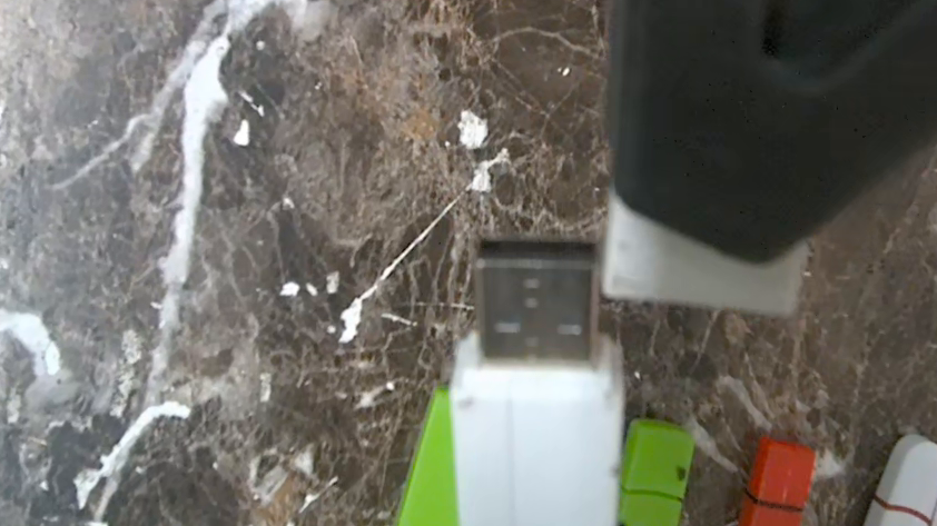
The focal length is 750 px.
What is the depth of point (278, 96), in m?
0.19
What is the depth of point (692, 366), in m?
0.22
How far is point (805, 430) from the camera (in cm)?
23.2
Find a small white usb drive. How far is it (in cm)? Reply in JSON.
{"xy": [535, 378], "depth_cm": 7.8}
